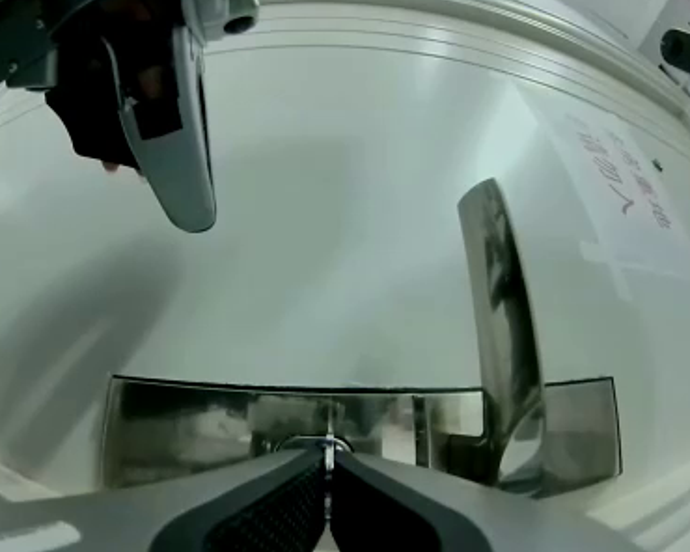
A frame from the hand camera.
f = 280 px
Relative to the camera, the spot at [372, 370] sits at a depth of 15 centimetres.
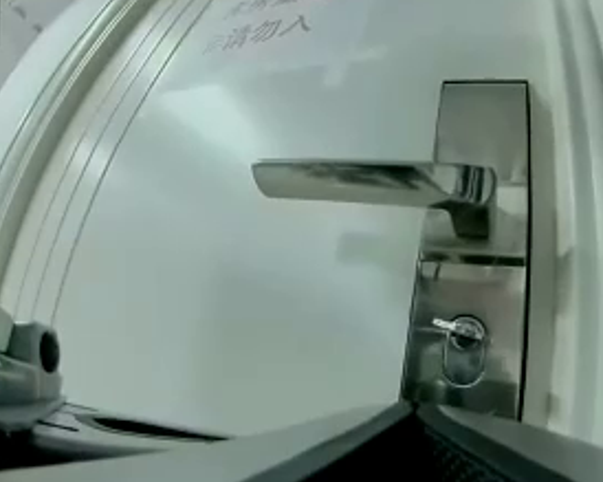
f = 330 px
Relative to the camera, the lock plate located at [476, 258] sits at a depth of 17 centimetres.
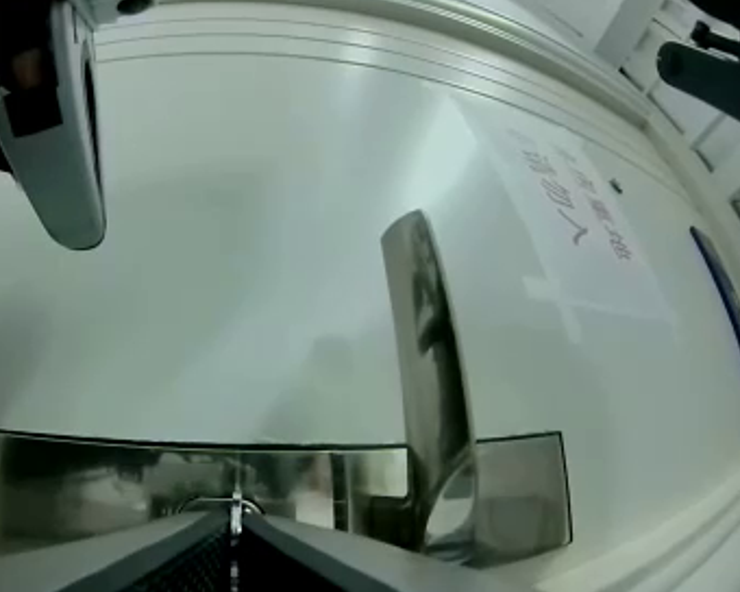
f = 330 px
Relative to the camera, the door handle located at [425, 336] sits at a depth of 12 centimetres.
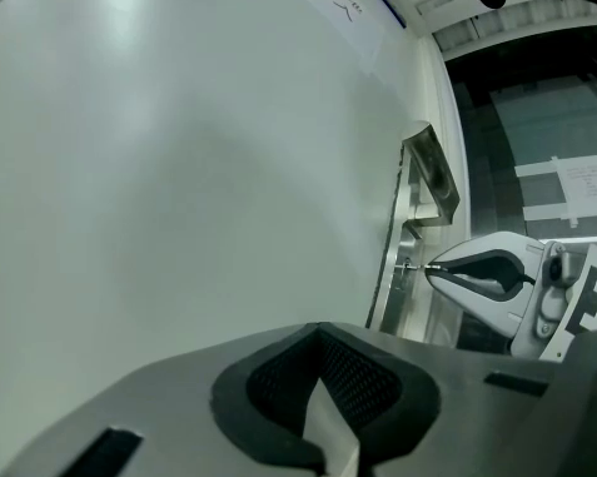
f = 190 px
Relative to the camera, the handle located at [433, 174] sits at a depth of 13 centimetres.
